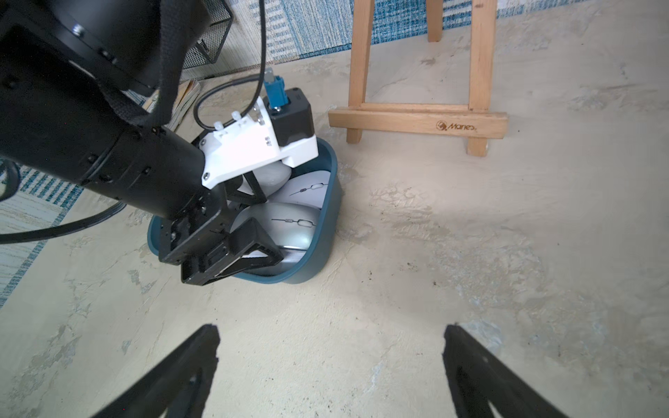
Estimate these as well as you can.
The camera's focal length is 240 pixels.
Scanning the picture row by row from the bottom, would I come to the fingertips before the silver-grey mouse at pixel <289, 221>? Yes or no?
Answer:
yes
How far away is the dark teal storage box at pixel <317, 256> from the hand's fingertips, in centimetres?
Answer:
14.7 centimetres
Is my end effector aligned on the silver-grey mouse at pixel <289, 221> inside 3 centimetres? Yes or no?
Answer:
no
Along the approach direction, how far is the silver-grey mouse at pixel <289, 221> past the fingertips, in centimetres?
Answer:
15.9 centimetres
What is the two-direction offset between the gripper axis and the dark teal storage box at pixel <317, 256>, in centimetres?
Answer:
1.5 centimetres to the left, 6.2 centimetres down
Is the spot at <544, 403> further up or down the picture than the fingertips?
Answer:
down
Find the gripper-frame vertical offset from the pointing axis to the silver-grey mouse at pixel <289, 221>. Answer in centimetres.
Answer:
3.9 centimetres down
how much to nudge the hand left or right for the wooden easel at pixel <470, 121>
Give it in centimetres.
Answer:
13.7 centimetres to the right
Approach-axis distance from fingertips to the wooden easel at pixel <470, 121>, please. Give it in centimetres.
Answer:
18.2 centimetres
